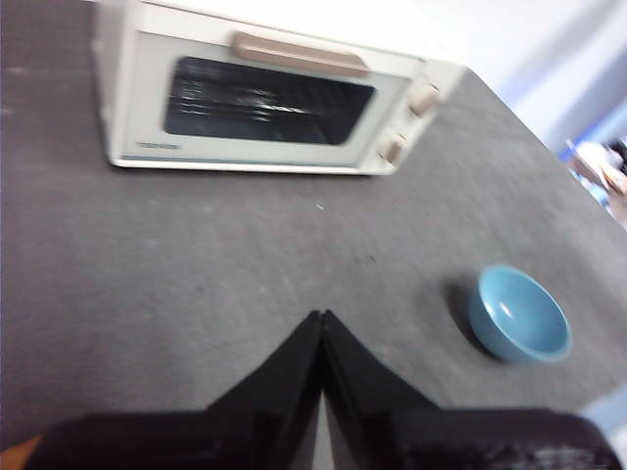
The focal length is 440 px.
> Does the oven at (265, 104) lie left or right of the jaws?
left
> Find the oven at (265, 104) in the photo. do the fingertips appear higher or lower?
lower
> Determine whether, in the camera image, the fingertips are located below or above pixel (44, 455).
above
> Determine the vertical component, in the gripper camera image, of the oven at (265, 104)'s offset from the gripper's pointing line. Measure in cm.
up: 3.7 cm
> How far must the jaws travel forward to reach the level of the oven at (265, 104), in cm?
about 37.3 cm
